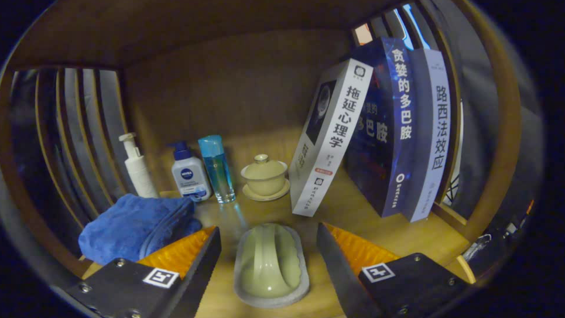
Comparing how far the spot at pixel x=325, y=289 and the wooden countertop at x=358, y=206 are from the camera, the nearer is the spot at pixel x=325, y=289.
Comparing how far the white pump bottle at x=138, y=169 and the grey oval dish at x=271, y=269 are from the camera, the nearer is the grey oval dish.
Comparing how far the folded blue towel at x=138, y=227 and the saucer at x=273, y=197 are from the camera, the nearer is the folded blue towel.
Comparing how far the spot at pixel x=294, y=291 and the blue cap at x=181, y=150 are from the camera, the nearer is the spot at pixel x=294, y=291.
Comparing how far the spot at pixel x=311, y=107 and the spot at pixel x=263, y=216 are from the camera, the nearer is the spot at pixel x=263, y=216.
